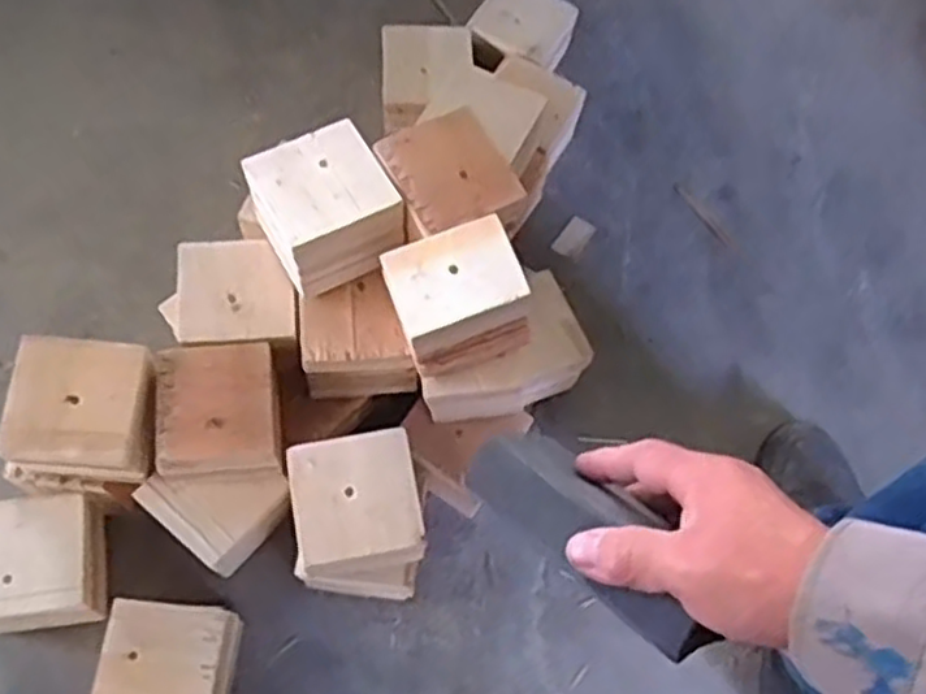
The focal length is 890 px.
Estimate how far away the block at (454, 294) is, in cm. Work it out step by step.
Opposite edges: (441, 231), (487, 359)
True span ≈ 10.1 cm
Apparent span = sqrt((487 - 441)^2 + (359 - 231)^2) = 136 px
Distance from the camera = focal length * true span / apparent span = 890 * 10.1 / 136 = 66.1 cm
